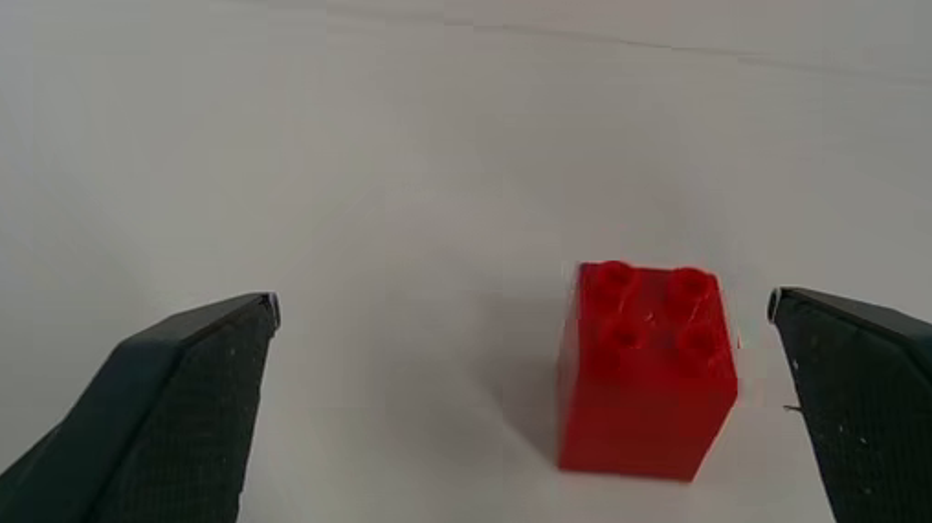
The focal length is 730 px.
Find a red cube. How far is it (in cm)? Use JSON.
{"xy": [646, 393], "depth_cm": 14.4}
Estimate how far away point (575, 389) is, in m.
0.149
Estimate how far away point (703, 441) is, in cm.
15.4
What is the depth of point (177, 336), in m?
0.076
